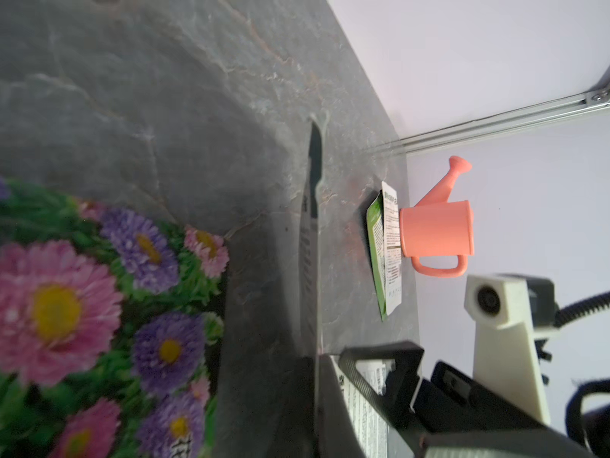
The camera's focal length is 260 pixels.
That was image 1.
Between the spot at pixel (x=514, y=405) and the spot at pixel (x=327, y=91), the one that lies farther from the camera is the spot at pixel (x=327, y=91).
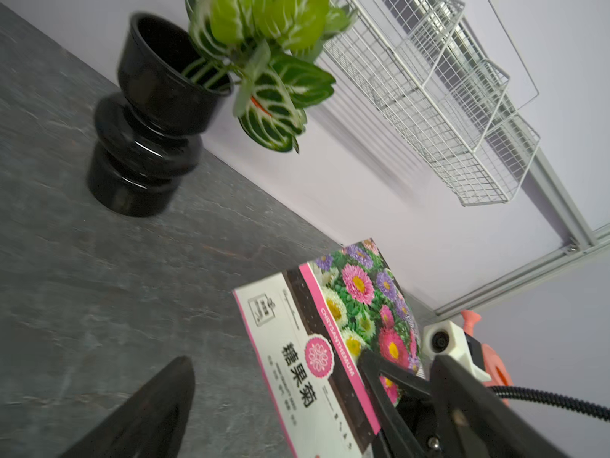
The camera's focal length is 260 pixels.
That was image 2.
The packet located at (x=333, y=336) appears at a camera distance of 16.9 cm.
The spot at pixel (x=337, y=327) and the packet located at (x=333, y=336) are 0.7 cm apart.
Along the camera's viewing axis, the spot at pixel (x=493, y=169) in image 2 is 51.3 cm out.
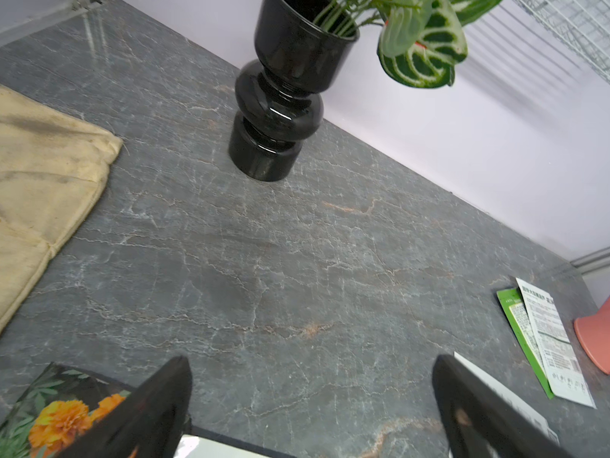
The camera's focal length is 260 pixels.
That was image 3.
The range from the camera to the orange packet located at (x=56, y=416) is 16.8 cm.
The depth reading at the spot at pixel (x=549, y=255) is 60.7 cm.
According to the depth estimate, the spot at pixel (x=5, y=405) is 16.3 cm from the camera.
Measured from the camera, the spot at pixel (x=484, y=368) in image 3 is 34.7 cm away.
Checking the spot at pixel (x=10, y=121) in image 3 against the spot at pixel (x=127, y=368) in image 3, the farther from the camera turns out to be the spot at pixel (x=10, y=121) in image 3.
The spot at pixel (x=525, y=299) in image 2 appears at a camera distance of 67.4 cm.
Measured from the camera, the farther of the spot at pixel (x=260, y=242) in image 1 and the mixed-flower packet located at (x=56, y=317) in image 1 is the spot at pixel (x=260, y=242) in image 1.
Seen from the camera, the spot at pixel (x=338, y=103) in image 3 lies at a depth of 49.0 cm.
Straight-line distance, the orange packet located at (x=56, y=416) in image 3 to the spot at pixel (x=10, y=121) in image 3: 24.0 cm.
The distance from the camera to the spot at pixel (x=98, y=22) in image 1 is 8.9 cm.
